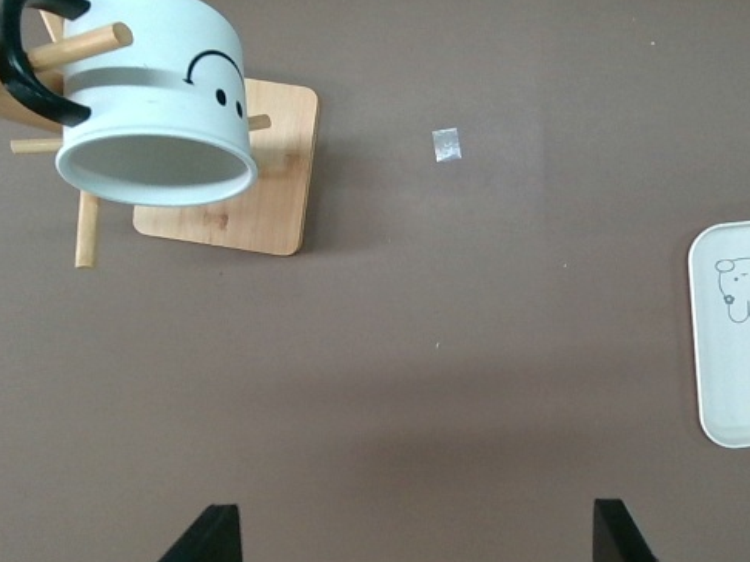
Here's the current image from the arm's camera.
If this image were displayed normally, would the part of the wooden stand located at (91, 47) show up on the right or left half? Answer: Left
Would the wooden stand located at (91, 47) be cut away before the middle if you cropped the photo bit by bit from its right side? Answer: No
